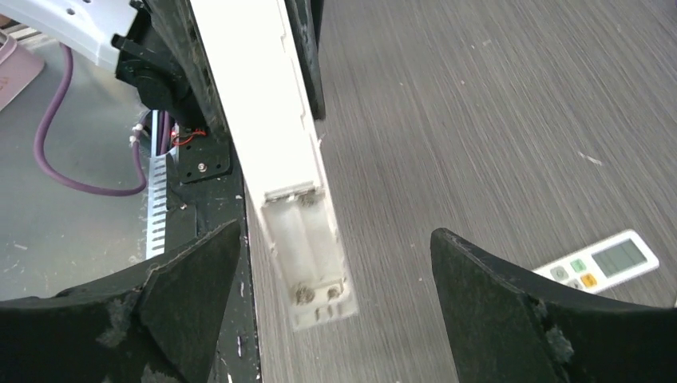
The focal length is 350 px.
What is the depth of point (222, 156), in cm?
42.9
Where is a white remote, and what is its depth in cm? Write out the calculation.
Location: (619, 258)
Edges: (588, 246), (605, 288)
Span in pixels = √((605 - 588)² + (288 - 246)²) = 45 px
Physical span ≈ 3.6 cm
Distance = focal length × physical span / span in pixels = 350 × 3.6 / 45 = 28.0 cm
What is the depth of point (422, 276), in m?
0.340
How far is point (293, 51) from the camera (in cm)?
11.5
